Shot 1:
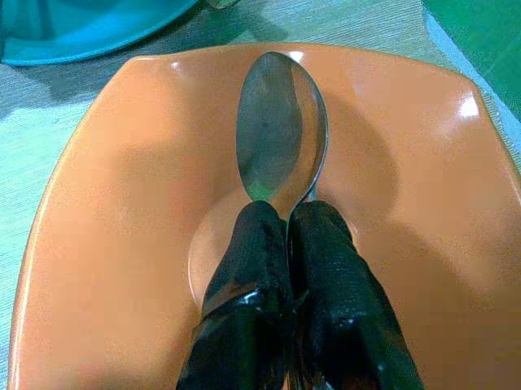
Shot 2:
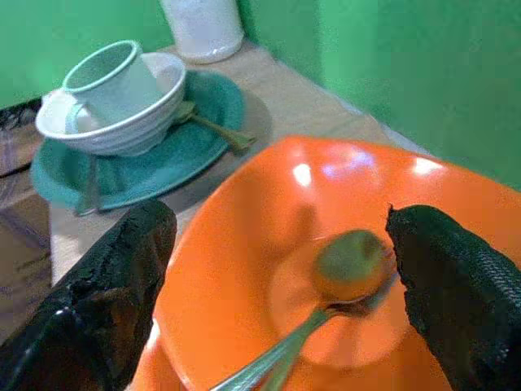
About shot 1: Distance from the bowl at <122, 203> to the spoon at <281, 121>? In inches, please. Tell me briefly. 3.1 inches
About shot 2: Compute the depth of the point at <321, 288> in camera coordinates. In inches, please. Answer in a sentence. It's about 8.0 inches away.
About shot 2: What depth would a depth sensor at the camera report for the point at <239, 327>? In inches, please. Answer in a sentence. It's roughly 7.2 inches from the lens.
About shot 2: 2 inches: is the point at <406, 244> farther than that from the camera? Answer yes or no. Yes.
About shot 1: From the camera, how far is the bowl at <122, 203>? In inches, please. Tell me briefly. Close to 5.7 inches.
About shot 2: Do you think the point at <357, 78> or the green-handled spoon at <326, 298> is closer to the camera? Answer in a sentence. The green-handled spoon at <326, 298> is nearer.
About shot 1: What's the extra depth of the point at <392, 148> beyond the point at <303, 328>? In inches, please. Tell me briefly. Close to 3.4 inches.
